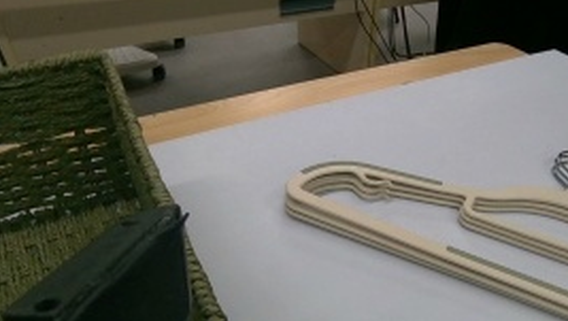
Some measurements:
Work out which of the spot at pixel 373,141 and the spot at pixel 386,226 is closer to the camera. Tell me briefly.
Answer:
The spot at pixel 386,226, it seems.
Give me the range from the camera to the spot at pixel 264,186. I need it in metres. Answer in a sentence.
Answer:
The depth is 0.408 m.
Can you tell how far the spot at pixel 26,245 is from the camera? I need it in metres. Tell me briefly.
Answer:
0.348 m, roughly.
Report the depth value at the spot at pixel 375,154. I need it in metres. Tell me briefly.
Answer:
Approximately 0.444 m.
